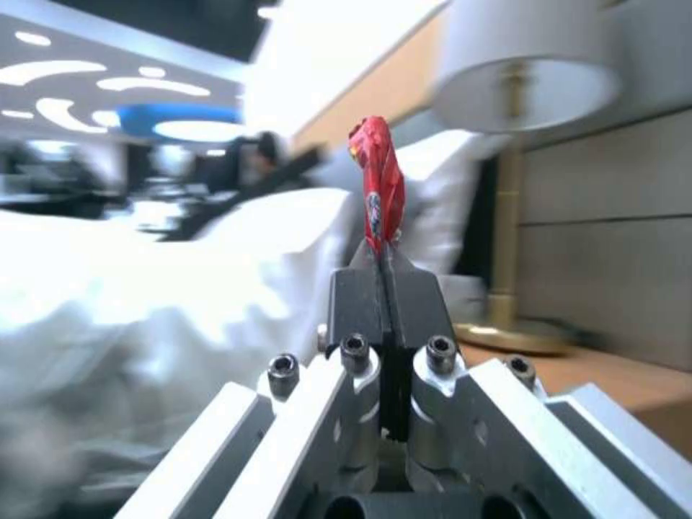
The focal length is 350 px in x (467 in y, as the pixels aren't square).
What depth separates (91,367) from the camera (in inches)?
15.75

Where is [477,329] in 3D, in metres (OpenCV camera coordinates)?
(0.209, 0.085, 0.552)

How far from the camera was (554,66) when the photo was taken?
0.606 metres

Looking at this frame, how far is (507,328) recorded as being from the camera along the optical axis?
0.577 metres

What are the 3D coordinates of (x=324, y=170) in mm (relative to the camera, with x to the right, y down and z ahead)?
(-44, -128, 677)

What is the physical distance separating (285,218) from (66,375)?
29.8cm

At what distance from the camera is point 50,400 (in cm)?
38.4

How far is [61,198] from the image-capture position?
94.4 centimetres

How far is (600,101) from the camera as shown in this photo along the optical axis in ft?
1.946

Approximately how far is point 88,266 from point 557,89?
0.764m

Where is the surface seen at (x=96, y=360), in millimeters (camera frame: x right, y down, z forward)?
(-293, 90, 402)

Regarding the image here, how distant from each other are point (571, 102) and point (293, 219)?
20.22 inches

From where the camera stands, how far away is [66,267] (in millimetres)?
422

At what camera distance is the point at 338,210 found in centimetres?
55.0

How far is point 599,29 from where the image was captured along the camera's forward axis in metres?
0.519
